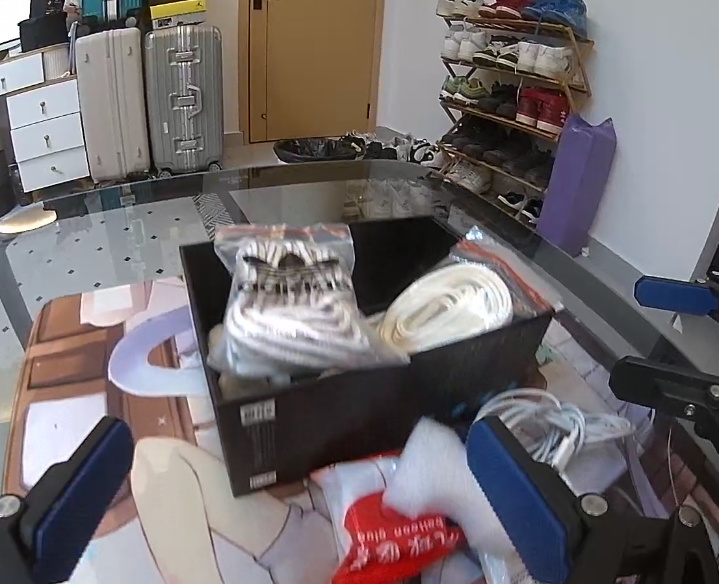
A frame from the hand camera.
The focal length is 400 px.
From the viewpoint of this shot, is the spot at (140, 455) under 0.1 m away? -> No.
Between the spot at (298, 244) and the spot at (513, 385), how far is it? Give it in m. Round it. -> ~0.15 m
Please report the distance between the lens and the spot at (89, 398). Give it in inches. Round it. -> I'd estimate 8 in.
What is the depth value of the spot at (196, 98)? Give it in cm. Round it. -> 152 cm, roughly.
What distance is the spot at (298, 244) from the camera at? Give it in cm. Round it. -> 21 cm or so.
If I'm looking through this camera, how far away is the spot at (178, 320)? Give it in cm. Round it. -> I'd say 27 cm.
